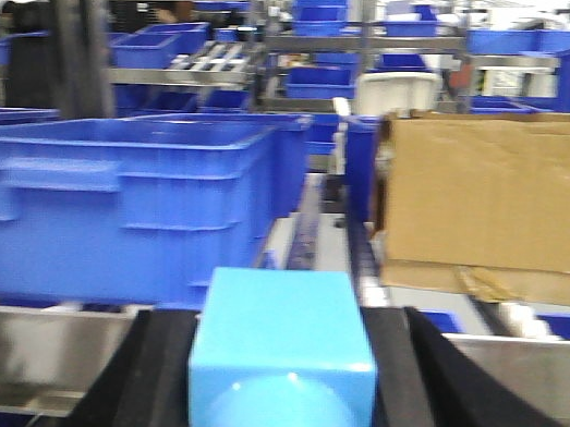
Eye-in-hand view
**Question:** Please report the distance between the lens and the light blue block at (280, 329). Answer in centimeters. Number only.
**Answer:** 9.8

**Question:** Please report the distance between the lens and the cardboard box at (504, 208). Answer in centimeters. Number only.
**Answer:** 53.0

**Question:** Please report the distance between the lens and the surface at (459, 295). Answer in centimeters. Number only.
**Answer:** 55.6

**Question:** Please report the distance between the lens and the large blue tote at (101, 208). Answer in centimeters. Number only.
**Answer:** 48.1

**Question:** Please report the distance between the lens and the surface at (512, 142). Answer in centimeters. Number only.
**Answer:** 51.7

